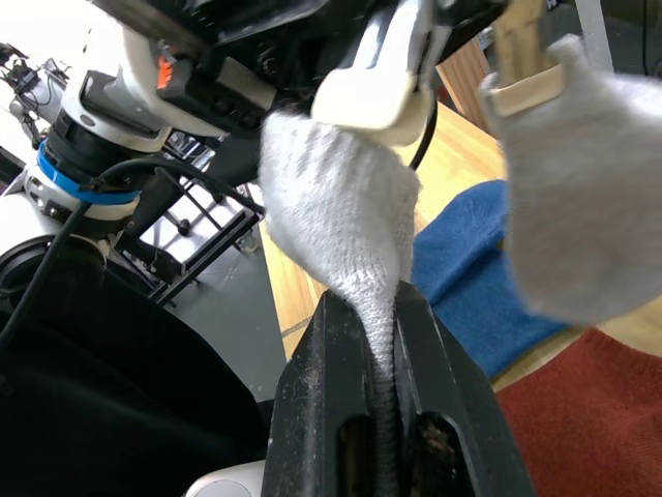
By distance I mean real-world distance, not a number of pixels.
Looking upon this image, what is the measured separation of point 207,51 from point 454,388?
12.0 centimetres

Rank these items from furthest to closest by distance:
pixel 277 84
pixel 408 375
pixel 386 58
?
1. pixel 277 84
2. pixel 386 58
3. pixel 408 375

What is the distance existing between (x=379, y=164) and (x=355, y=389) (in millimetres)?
47

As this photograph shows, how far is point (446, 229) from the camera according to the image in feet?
1.280

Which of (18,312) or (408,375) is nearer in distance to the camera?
(408,375)

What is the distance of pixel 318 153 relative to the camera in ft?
0.272

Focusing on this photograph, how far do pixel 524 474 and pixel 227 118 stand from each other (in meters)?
0.134

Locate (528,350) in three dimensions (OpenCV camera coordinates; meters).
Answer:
(0.140, 0.075, 0.286)

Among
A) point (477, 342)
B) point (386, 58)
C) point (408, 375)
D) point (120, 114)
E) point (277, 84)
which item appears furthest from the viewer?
point (477, 342)

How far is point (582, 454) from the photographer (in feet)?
0.773

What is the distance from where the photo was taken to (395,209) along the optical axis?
0.293 feet

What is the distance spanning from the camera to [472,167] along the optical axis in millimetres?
446

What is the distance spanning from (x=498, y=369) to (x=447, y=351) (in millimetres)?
253

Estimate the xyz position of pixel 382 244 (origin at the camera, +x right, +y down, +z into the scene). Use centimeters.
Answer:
(1.0, 0.0, 8.1)

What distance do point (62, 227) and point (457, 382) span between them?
25.5 centimetres

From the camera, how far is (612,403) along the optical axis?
0.243 metres

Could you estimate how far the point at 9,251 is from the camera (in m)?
0.239

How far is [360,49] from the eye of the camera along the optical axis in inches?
3.88

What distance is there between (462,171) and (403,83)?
15.20 inches

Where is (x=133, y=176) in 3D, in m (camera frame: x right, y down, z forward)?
(-0.123, -0.043, 0.249)

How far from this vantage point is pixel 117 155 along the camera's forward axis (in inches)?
9.32

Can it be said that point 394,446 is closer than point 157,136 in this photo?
Yes

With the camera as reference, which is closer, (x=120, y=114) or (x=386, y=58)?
(x=386, y=58)
